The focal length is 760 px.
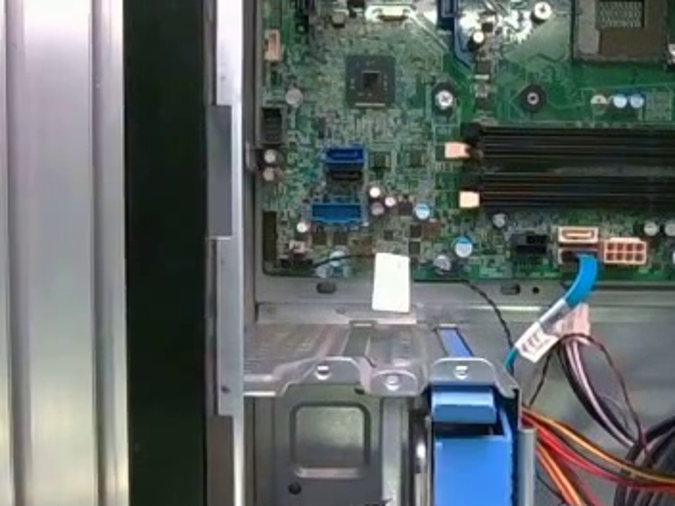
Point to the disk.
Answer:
(468, 470)

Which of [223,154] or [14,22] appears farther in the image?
[14,22]

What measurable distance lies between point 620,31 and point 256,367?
219mm

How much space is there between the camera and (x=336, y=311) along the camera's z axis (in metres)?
0.341

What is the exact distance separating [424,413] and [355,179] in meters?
0.147

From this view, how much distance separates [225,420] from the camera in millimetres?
189

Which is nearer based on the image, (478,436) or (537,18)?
(478,436)

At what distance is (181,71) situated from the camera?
18.2 cm

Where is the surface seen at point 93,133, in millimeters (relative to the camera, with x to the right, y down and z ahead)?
(-112, -55, 361)

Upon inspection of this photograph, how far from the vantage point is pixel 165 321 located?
0.603 feet

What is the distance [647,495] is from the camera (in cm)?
28.7

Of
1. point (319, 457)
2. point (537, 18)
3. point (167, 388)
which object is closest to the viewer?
point (167, 388)

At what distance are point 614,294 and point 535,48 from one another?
11.6 centimetres

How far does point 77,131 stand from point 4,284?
0.260 feet

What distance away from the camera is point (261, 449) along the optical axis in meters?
0.357

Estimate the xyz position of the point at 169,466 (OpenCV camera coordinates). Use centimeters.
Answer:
(-4.0, 5.1, 18.5)

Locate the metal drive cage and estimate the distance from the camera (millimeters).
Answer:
(317, 453), 355 millimeters

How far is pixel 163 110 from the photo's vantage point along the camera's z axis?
182 mm

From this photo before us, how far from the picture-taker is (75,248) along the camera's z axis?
36.4 cm
